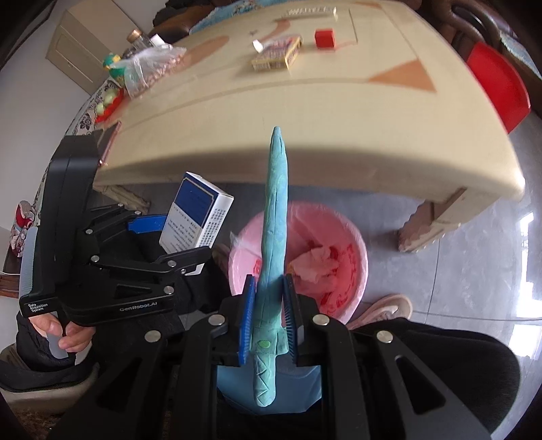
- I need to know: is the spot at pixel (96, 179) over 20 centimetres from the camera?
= yep
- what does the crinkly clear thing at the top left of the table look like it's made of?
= thin clear plastic
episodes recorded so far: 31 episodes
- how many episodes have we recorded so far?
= 31 episodes
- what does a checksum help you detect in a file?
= It helps detect whether the data was changed or corrupted.
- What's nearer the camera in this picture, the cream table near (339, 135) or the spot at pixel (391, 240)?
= cream table near (339, 135)
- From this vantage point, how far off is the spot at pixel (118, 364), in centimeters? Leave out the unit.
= 4.4
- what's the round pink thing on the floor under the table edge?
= a pink basin or bowl
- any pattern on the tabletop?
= tan triangle shapes on cream
